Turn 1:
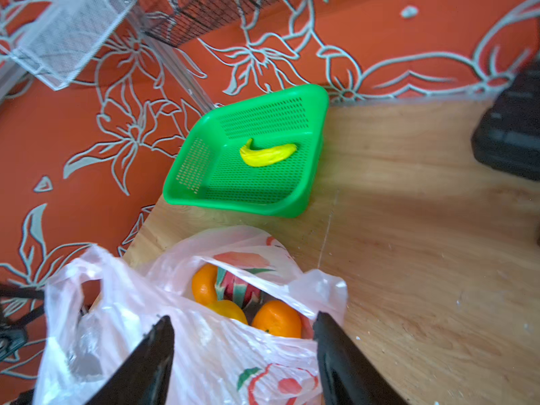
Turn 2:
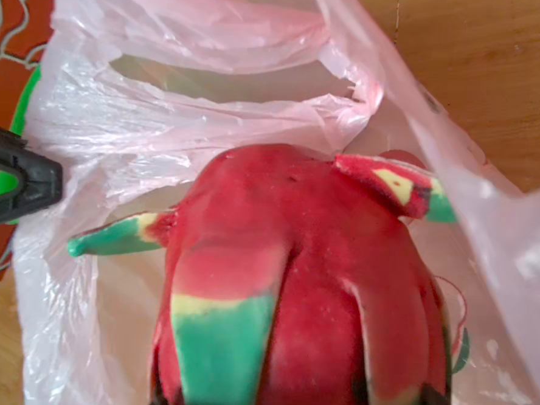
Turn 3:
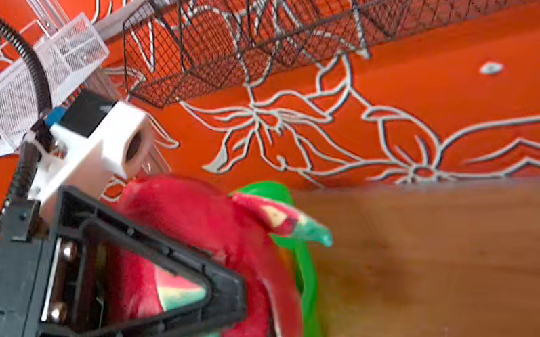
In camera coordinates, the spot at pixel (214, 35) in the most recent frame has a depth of 69.3 cm.
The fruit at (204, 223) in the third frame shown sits 19.7 cm from the camera.
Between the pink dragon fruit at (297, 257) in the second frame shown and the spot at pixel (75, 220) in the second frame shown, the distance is 13.4 cm.
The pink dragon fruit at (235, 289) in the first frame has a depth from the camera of 34.6 cm.
